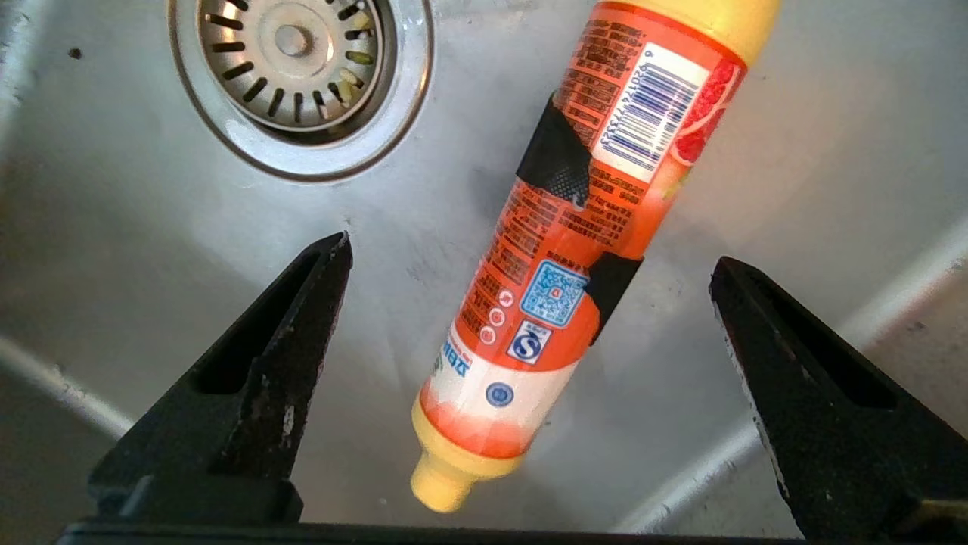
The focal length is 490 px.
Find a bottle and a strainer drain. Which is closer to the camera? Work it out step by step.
Bottle: at (667, 51), depth ≈ 13.8 cm
Strainer drain: at (293, 50), depth ≈ 20.9 cm
Compare the depths: 13.8 < 20.9
Closer: bottle
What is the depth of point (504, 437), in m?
0.187
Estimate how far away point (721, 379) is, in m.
0.219
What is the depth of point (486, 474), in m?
0.193
